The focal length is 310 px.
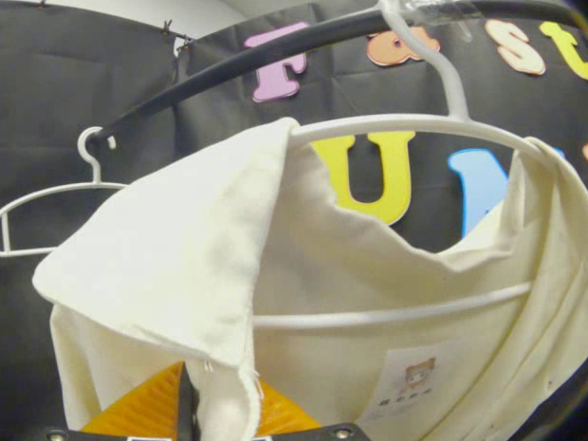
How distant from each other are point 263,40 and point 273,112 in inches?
14.40

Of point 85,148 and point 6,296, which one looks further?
point 6,296

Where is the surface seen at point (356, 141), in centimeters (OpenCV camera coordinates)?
(19.1, -25.0, 84.5)

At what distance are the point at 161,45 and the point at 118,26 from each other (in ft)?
0.791

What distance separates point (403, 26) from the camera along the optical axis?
0.118m

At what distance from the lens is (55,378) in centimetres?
69.1

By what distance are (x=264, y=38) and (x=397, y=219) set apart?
875 millimetres

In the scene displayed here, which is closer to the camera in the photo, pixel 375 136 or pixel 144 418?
pixel 144 418

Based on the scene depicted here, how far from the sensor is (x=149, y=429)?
0.069 metres

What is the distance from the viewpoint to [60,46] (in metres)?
0.704

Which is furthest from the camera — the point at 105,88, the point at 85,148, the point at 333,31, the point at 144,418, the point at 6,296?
the point at 105,88

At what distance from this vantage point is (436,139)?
74.3 centimetres

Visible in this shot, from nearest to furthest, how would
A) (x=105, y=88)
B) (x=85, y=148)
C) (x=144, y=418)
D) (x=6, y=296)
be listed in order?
1. (x=144, y=418)
2. (x=85, y=148)
3. (x=6, y=296)
4. (x=105, y=88)

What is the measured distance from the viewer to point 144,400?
86 mm

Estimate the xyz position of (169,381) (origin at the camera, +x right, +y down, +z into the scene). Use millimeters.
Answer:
(-46, 79, 104)

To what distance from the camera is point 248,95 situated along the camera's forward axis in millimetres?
1008

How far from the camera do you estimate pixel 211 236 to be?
0.089m

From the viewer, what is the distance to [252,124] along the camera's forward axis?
3.251 ft

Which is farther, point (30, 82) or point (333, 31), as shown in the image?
point (30, 82)

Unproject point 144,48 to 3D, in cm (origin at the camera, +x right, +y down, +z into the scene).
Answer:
(-59.2, -87.8, 101.9)

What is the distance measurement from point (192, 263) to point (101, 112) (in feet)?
3.629

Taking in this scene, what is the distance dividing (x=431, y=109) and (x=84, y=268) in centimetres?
91.4

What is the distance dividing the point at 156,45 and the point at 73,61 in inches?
17.00
